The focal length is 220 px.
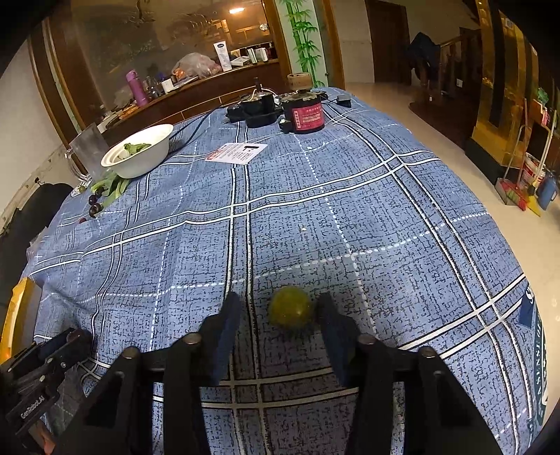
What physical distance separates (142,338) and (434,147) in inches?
86.78

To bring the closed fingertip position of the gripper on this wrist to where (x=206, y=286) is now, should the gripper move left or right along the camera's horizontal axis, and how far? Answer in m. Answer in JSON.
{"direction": "left", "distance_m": 0.052}

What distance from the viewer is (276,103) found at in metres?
0.317

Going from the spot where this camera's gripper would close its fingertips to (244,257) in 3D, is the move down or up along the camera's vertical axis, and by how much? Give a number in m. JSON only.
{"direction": "up", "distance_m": 0.024}

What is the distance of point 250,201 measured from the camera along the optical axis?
20.0 cm

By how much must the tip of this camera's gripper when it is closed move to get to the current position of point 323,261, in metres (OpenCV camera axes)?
(0.031, -0.023, 0.013)

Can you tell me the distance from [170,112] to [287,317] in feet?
3.628

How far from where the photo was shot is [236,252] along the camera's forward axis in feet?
0.537

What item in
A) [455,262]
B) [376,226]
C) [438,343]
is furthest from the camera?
[376,226]

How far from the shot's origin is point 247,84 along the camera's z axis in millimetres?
778

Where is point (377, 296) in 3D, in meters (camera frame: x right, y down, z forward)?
(0.062, 0.034, 0.118)

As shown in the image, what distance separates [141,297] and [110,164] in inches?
10.17

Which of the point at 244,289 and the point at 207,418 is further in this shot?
the point at 244,289

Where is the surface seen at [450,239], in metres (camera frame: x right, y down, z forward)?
(0.128, -0.001, 0.119)

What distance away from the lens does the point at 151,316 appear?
14.0cm

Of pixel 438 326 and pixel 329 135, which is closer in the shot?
pixel 438 326

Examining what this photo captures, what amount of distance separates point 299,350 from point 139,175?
0.363 m

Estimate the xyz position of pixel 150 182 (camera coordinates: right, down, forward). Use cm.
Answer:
(-19.5, -9.0, 28.2)

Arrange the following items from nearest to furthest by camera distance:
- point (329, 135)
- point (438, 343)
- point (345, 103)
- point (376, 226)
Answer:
point (438, 343) → point (376, 226) → point (329, 135) → point (345, 103)

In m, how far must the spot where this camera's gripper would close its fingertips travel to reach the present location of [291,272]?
0.022

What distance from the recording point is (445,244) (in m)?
0.120

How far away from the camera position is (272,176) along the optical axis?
21.9 cm

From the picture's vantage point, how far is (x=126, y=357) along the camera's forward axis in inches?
2.23

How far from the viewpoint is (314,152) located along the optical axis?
0.235 metres

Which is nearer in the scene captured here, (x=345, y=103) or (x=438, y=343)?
(x=438, y=343)

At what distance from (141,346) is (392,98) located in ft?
11.833

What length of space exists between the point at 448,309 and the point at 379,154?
16.0 cm
